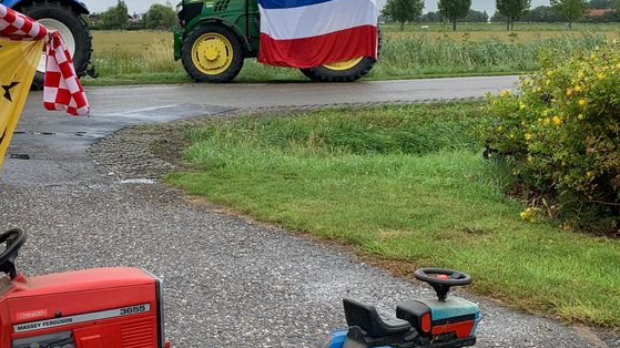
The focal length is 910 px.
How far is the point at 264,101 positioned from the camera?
15.3 m

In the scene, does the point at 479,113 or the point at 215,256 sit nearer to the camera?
the point at 215,256

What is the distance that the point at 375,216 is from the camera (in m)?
7.11

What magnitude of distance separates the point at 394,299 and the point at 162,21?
54.7 meters

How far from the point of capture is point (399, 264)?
19.5 feet

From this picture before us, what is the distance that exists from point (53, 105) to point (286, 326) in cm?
181

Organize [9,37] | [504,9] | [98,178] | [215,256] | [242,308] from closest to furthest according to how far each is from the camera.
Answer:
[9,37]
[242,308]
[215,256]
[98,178]
[504,9]

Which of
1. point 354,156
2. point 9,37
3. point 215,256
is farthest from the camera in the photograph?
point 354,156

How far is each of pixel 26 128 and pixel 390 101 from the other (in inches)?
248

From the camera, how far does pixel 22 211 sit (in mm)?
7095

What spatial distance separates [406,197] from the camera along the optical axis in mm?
7892

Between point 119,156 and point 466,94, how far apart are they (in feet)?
29.0

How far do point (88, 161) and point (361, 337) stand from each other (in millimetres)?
6048

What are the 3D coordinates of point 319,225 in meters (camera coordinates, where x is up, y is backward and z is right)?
(-0.38, -6.78, 0.07)

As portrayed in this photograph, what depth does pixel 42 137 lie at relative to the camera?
10.8 meters

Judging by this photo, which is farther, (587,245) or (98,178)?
(98,178)

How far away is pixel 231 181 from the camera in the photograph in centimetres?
844

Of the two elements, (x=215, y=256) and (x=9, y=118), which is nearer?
(x=9, y=118)

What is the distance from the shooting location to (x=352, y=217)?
704 centimetres

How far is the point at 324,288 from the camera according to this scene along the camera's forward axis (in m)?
5.43

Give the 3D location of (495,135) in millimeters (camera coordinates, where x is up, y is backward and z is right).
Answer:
(362, -8856, 1726)

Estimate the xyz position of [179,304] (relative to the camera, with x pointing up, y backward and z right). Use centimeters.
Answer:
(-73, -504, -73)

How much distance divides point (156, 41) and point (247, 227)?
2236 cm
